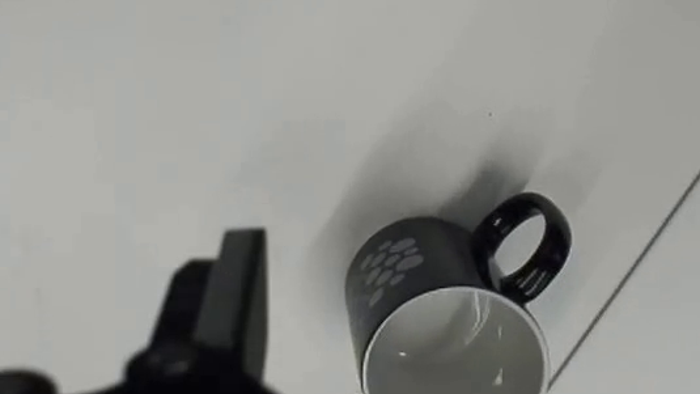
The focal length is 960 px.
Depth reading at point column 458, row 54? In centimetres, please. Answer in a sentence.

Relative to the camera, point column 458, row 54 sits at a depth of 48.2 centimetres.

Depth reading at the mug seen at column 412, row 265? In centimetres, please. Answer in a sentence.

Relative to the camera, the mug seen at column 412, row 265 sits at a depth of 44.9 centimetres.

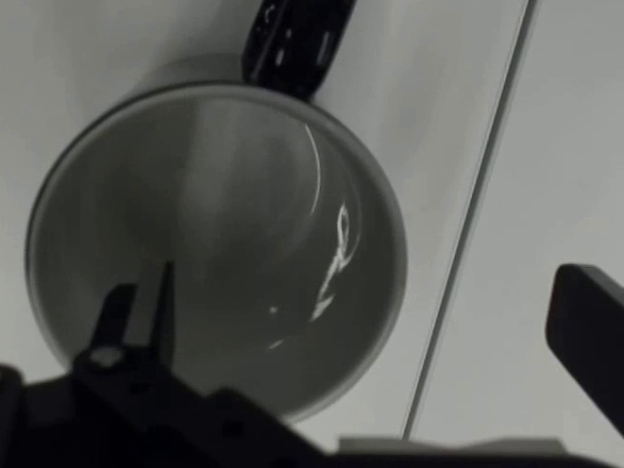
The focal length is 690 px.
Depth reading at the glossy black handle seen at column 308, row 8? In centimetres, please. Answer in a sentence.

Relative to the camera, the glossy black handle seen at column 308, row 8 sits at a depth of 17.0 centimetres.

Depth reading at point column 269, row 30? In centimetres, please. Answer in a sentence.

Relative to the camera, point column 269, row 30 sits at a depth of 17.8 centimetres.

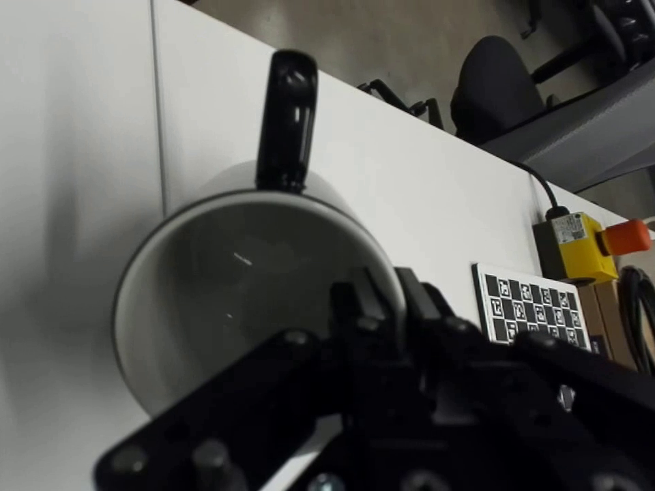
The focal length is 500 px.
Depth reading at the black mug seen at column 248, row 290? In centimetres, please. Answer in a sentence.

Relative to the camera, the black mug seen at column 248, row 290 sits at a depth of 21.2 centimetres.

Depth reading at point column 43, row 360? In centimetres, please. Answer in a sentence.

Relative to the camera, point column 43, row 360 sits at a depth of 17.8 centimetres.

